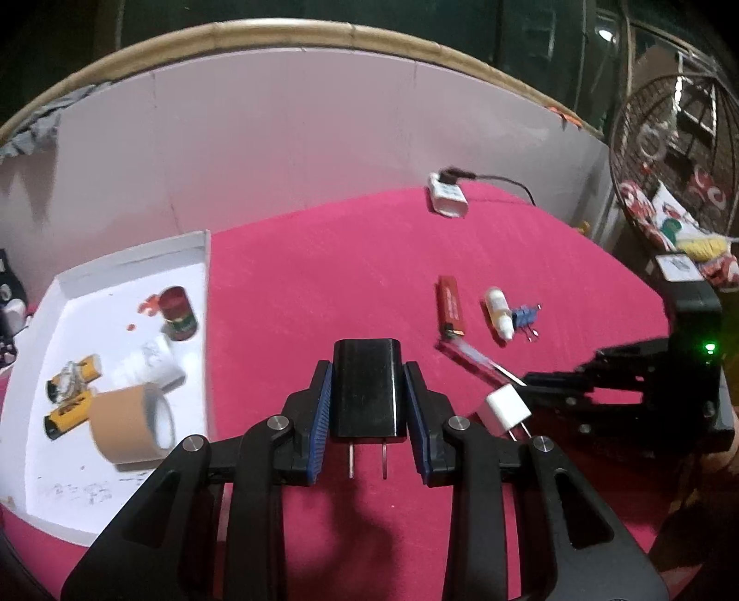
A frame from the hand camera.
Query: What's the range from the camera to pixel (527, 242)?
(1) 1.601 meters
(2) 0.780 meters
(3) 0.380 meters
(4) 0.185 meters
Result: 3
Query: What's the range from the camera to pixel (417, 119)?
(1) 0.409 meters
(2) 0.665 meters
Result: 1
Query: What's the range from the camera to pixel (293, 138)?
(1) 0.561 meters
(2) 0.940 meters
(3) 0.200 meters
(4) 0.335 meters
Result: 4
